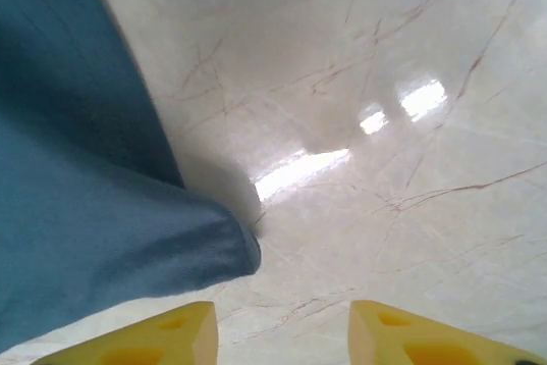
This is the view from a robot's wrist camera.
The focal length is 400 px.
claw tip to the cloth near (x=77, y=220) distance: 80 mm
